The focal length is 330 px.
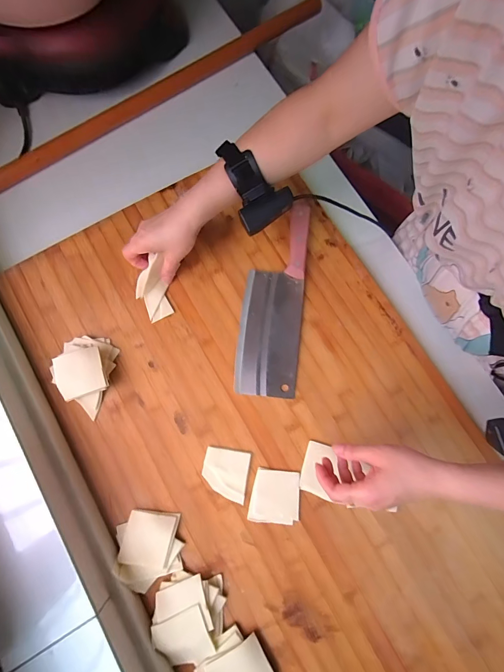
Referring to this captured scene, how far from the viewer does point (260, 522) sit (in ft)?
1.37

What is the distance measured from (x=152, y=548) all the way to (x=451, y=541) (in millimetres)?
385

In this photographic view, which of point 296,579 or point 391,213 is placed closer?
point 296,579

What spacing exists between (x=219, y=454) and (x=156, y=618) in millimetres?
194

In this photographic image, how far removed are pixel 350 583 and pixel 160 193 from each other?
0.61 m

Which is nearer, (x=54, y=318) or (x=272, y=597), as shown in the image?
(x=272, y=597)

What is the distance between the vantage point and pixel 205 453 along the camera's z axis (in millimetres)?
436

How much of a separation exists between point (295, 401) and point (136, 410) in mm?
219

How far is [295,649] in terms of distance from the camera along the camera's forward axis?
1.289ft

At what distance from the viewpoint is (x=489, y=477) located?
0.31m

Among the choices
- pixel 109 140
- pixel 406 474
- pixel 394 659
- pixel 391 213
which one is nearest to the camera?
pixel 406 474

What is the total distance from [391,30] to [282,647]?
0.62 metres

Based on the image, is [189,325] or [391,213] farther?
[391,213]

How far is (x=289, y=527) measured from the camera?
1.376ft

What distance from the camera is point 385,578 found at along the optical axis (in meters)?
0.41

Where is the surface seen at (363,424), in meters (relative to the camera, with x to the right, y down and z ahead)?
(0.152, 0.120, 0.445)

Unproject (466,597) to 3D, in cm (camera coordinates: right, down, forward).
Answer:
(26.9, 32.8, 41.1)

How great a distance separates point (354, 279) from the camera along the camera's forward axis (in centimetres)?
50.5

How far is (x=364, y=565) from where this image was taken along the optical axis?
0.41 m

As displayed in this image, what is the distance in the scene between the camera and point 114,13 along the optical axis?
49.6cm

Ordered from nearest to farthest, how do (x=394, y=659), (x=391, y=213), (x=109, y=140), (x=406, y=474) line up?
(x=406, y=474) < (x=394, y=659) < (x=109, y=140) < (x=391, y=213)

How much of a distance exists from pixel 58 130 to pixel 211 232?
385 millimetres

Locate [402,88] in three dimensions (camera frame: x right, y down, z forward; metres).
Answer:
(0.126, -0.207, 0.274)
